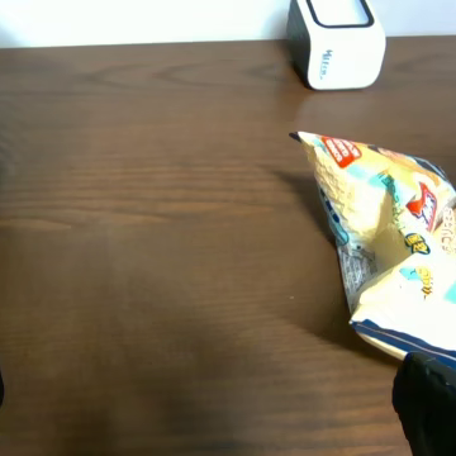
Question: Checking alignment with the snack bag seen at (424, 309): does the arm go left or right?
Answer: right

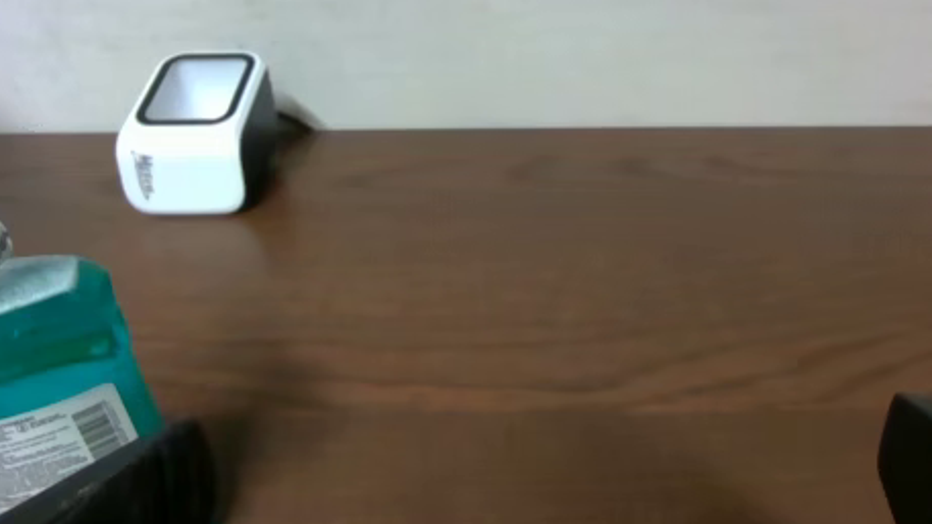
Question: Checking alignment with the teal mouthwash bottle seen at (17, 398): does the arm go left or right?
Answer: left

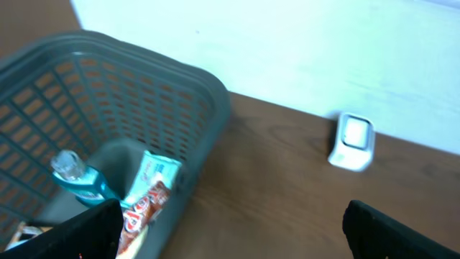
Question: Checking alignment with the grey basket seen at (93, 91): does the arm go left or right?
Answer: left

